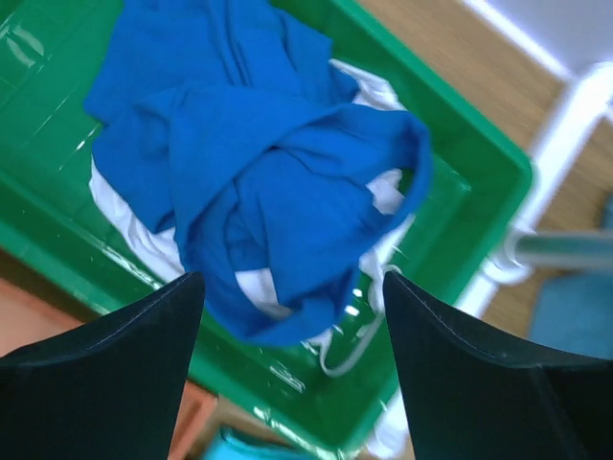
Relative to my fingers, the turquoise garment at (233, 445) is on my left.
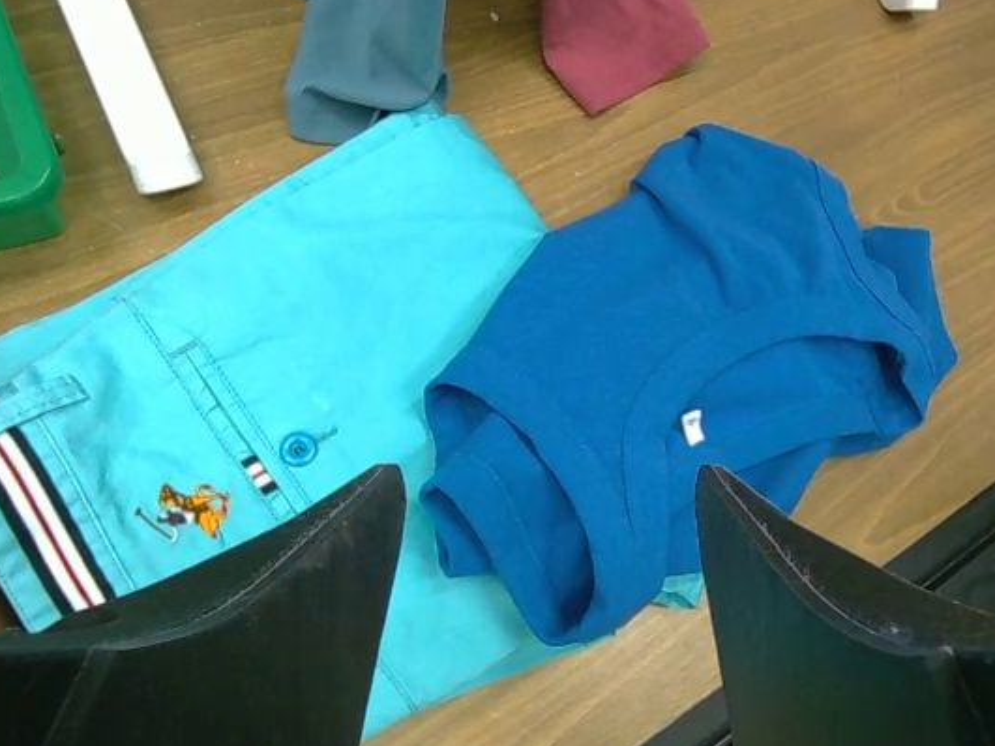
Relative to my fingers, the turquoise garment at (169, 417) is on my left.
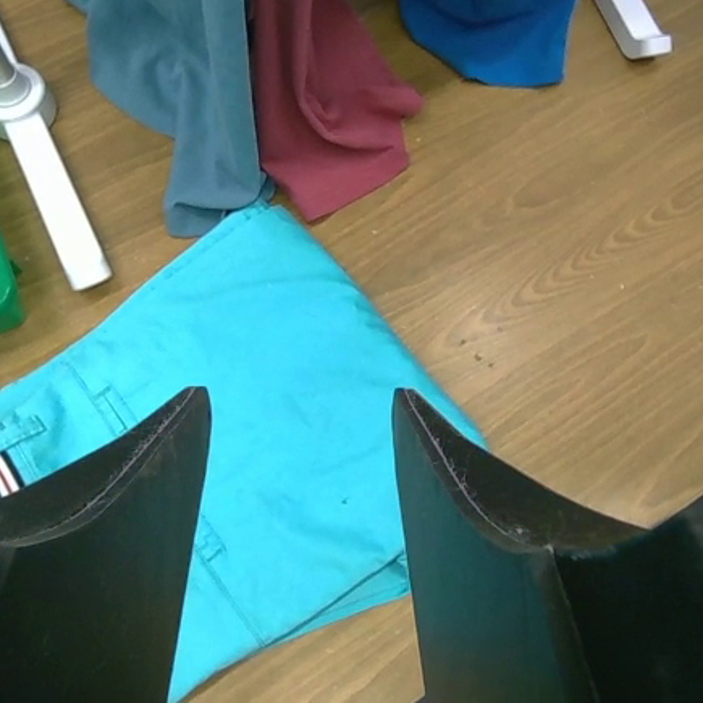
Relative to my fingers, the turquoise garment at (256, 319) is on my left.
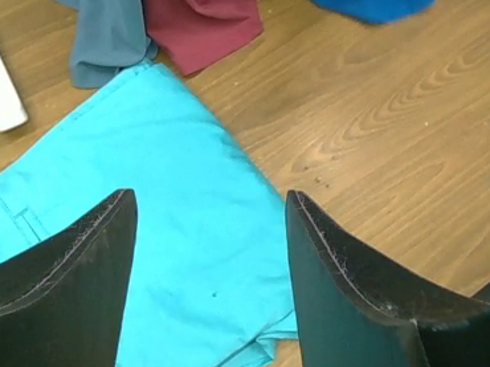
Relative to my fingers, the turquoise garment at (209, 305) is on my left.
